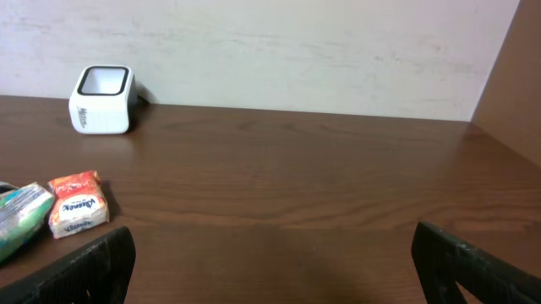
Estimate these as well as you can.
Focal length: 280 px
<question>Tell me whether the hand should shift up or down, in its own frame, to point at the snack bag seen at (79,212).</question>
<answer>For pointing at the snack bag seen at (79,212), the required vertical shift in gripper coordinates is down.</answer>
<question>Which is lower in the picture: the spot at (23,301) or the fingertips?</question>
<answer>In the picture, the spot at (23,301) appears lower than the fingertips.</answer>
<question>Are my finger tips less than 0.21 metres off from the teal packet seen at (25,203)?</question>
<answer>No.</answer>
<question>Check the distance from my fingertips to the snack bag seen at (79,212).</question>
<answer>The gap from the gripper tips to the snack bag seen at (79,212) is around 26.8 centimetres.</answer>
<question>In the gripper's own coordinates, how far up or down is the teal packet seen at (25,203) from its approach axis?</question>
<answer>The TCP, moving up or down in gripper coordinates to center on the teal packet seen at (25,203), needs to go 8.1 centimetres down.</answer>
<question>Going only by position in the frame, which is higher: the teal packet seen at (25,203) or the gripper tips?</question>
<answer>The teal packet seen at (25,203) is higher in the frame.</answer>
